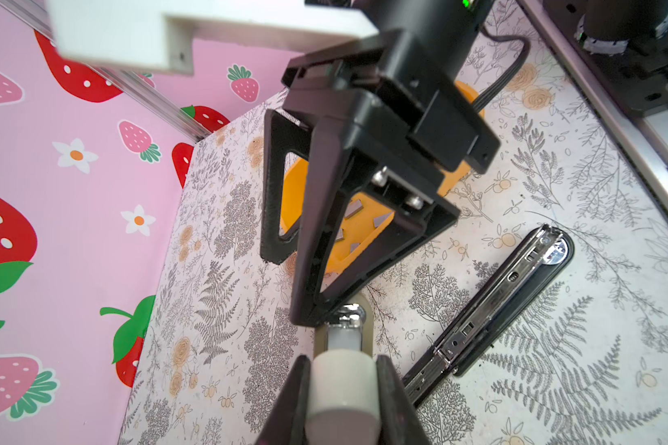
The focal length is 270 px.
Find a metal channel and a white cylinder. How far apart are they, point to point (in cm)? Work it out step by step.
Metal channel: at (145, 96), depth ≈ 63.6 cm
White cylinder: at (343, 405), depth ≈ 7.1 cm
Offset in the image plane ≈ 55.2 cm
Depth offset = 63.6 - 7.1 = 56.5 cm
Straight-line distance = √(offset in the image plane² + depth offset²) = √(55.2² + 56.5²) = 79.0 cm
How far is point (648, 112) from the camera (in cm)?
24.4
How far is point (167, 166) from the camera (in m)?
0.660
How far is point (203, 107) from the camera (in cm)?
70.2
